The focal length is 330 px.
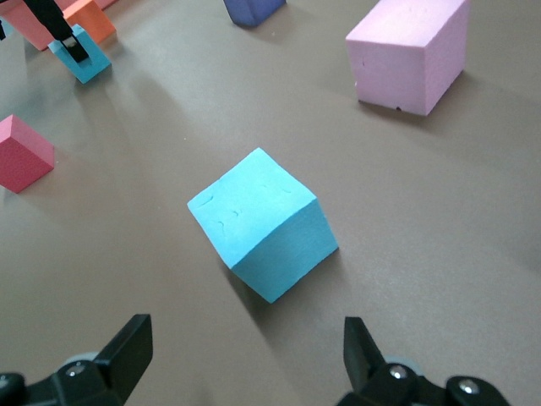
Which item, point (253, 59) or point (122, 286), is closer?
point (122, 286)

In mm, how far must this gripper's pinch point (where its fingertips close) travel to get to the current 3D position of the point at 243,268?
29

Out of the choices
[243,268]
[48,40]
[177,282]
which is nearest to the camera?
[243,268]

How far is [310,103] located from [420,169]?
5.17 inches

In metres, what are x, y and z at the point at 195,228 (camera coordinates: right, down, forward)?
(-0.066, 0.021, 0.279)

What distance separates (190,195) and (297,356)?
17.4cm

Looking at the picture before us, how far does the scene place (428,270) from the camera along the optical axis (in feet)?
0.641

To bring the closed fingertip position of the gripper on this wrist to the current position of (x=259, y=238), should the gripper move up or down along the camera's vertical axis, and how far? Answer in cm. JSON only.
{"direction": "up", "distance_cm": 4.1}

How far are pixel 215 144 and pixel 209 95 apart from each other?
9.2 centimetres

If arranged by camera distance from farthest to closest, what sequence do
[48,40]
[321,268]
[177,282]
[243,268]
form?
1. [48,40]
2. [177,282]
3. [321,268]
4. [243,268]

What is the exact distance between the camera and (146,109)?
425mm

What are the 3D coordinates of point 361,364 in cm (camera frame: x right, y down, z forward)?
(3.2, 5.8, 11.8)

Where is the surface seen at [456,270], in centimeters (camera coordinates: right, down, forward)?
(10.8, 3.9, 19.0)

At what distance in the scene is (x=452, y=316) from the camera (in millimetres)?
177

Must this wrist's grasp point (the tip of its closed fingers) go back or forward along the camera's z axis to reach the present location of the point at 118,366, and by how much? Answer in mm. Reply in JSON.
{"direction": "back", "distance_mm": 47}

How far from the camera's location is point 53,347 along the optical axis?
26.0 cm

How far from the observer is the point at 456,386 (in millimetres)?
95

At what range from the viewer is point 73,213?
0.353 meters

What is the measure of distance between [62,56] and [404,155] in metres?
0.546

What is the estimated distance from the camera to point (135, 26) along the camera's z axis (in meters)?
0.623

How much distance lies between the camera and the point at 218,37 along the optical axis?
472 millimetres

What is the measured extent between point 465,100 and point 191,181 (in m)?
0.245

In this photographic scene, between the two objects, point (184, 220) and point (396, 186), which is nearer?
point (396, 186)

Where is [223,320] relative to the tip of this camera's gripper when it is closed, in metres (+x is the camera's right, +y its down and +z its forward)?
(-0.023, 0.019, 0.059)

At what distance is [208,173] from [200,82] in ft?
0.545

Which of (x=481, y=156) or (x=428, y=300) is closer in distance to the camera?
(x=428, y=300)

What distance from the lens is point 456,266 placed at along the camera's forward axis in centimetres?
19.1
